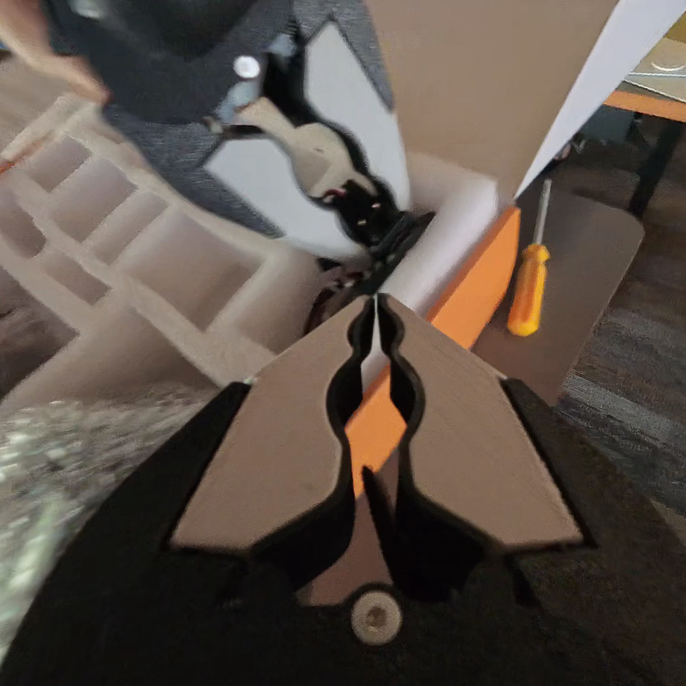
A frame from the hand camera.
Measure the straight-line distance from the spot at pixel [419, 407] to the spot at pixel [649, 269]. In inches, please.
70.2in

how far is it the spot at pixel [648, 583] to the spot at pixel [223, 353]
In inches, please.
7.5in

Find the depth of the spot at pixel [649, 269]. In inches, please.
57.6in

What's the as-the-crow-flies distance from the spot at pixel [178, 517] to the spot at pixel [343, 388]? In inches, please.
1.7in

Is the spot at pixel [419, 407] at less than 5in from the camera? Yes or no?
yes

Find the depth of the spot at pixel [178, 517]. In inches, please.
2.8in

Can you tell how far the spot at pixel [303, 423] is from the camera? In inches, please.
3.4in

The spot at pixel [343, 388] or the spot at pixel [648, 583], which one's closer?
the spot at pixel [648, 583]

